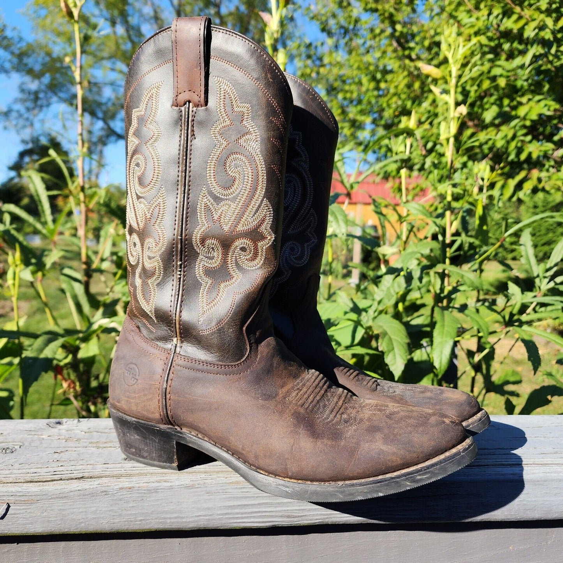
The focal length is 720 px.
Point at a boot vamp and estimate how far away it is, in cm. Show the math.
Pixel: (302, 420)
Edge pixels: (171, 391), (459, 443)
Size in the image = √((459 − 171)² + (443 − 391)²) = 293 px
True size ≈ 23.5 cm
Depth = focal length × true size ÷ size in the image = 720 × 23.5 ÷ 293 = 57.7 cm
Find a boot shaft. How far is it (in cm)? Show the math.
Pixel: (203, 187)
Edge pixels: (200, 359), (206, 18)
Size in the image = √((206 − 200)² + (359 − 18)²) = 341 px
True size ≈ 27.4 cm
Depth = focal length × true size ÷ size in the image = 720 × 27.4 ÷ 341 = 57.9 cm
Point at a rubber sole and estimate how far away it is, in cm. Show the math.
Pixel: (192, 446)
Edge pixels: (119, 441), (470, 460)
Size in the image = √((470 − 119)² + (460 − 441)²) = 352 px
True size ≈ 28.0 cm
Depth = focal length × true size ÷ size in the image = 720 × 28.0 ÷ 352 = 57.3 cm
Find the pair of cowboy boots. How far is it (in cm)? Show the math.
Pixel: (246, 277)
Edge pixels: (162, 31), (324, 500)
Size in the image = √((324 − 162)² + (500 − 31)²) = 496 px
True size ≈ 40.4 cm
Depth = focal length × true size ÷ size in the image = 720 × 40.4 ÷ 496 = 58.6 cm
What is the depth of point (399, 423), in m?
0.57
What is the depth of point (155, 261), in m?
0.59
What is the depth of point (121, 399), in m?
0.61
